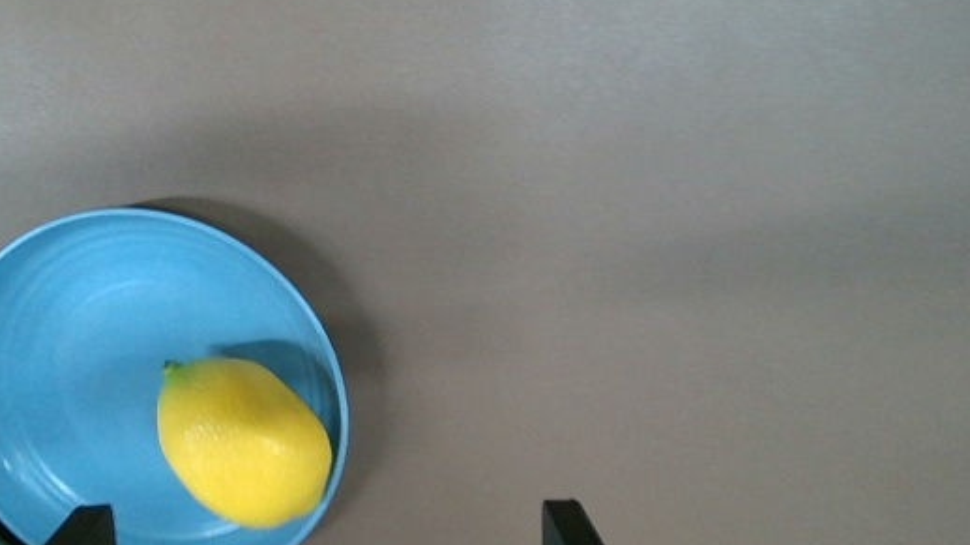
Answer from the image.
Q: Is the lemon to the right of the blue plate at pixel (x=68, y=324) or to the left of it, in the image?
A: right
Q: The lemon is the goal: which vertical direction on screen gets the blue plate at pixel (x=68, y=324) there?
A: down
